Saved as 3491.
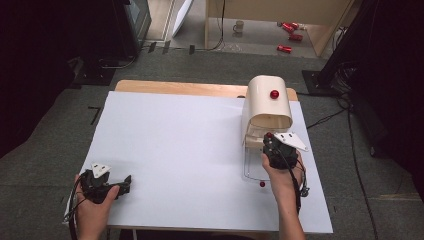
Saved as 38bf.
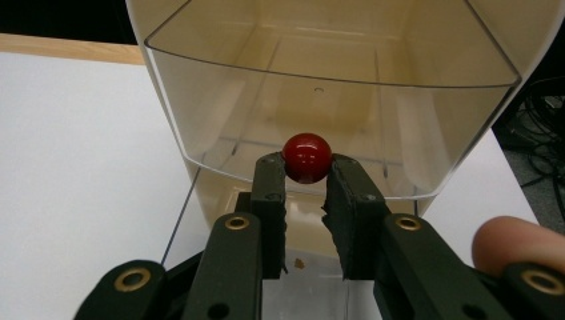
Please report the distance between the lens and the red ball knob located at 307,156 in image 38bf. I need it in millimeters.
Somewhere near 105 mm.
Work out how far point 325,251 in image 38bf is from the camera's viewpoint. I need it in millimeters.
The camera is 217 mm from point 325,251 in image 38bf.
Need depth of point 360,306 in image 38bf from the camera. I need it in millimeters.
Somewhere near 194 mm.
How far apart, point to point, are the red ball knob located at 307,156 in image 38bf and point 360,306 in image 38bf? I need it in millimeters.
Around 141 mm, point to point.
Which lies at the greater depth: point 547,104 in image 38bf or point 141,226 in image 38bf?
I'd go with point 547,104 in image 38bf.
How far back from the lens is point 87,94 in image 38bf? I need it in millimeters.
Approximately 362 mm.
